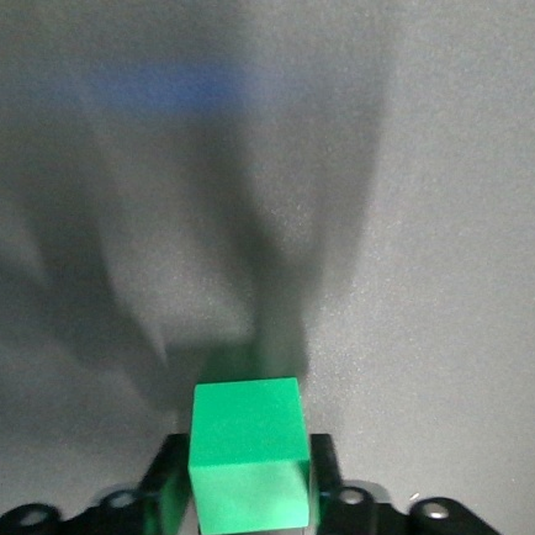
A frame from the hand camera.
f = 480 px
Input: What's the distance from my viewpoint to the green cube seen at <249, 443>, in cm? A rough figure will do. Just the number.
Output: 13
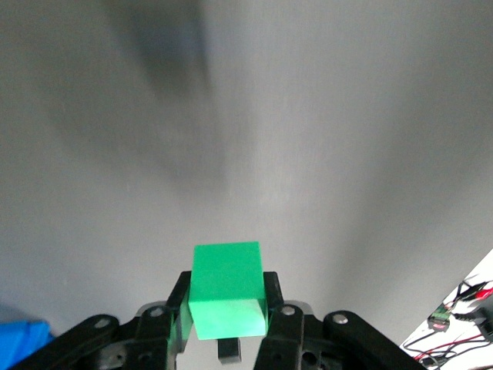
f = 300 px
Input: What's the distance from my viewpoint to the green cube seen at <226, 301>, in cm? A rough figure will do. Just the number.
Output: 13
